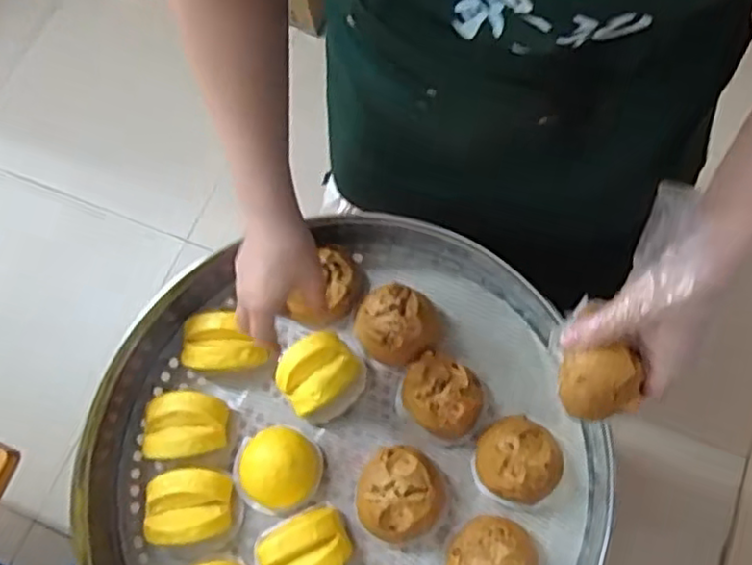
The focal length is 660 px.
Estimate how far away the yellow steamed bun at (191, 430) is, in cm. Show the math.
Endpoints: (143, 426), (230, 426)
Actual size ≈ 9.1 cm
Size in the image = 230 − 143 = 87 px
Depth = focal length × actual size / size in the image = 660 × 9.1 / 87 = 69.0 cm
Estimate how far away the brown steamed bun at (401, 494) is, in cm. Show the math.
Endpoints: (399, 445), (399, 544)
Actual size ≈ 10.1 cm
Size in the image = 544 − 445 = 99 px
Depth = focal length × actual size / size in the image = 660 × 10.1 / 99 = 67.3 cm
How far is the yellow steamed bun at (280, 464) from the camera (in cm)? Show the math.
Endpoints: (236, 468), (324, 468)
Actual size ≈ 9.1 cm
Size in the image = 324 − 236 = 88 px
Depth = focal length × actual size / size in the image = 660 × 9.1 / 88 = 68.2 cm
